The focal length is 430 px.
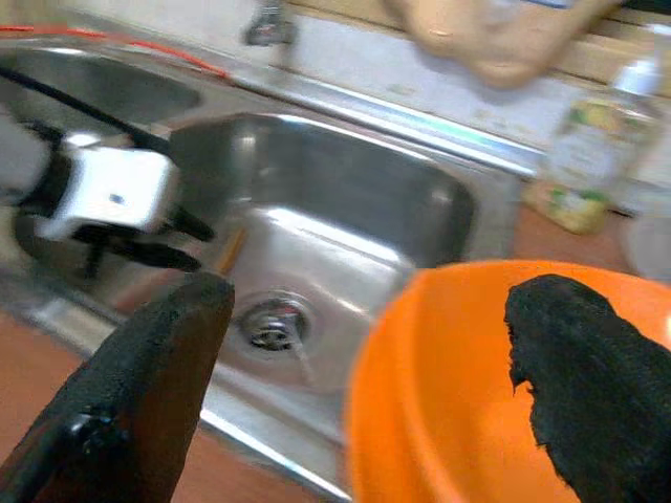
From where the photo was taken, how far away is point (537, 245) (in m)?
0.39

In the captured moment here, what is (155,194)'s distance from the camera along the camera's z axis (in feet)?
0.81

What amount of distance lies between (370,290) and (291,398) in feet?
1.05

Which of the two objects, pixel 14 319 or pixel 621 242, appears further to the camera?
pixel 621 242

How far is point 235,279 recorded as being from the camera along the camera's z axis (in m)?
0.52

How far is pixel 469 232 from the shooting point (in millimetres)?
397

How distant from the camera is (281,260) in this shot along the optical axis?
0.55 m

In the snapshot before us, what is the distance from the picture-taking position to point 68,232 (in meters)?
0.27

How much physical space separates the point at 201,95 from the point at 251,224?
7.19 inches

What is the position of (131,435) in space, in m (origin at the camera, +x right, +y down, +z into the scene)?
(-0.029, 0.027, 0.061)

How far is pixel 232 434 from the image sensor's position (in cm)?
19.6

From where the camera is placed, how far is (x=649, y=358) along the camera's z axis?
6.6 centimetres

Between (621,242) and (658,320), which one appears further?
(621,242)

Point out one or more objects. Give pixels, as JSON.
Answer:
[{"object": "plate", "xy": [472, 398]}]

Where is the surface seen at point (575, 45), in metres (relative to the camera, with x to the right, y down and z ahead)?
(0.265, -0.223, 0.463)

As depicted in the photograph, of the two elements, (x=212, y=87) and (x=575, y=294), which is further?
(x=212, y=87)

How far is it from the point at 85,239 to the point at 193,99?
0.35 meters

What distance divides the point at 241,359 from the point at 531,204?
0.35 meters
